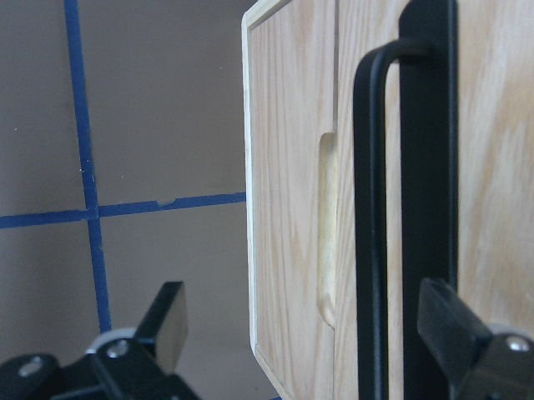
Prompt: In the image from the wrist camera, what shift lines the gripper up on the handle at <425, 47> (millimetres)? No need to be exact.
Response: It needs 46 millimeters to the right and 96 millimeters up.

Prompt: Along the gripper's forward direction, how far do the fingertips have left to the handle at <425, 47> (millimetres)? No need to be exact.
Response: 11 millimeters.

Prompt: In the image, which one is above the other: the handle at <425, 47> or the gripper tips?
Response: In the image, the handle at <425, 47> is above the gripper tips.

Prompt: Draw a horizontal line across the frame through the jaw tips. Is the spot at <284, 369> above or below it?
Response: In the frame, the spot at <284, 369> is below the jaw tips.

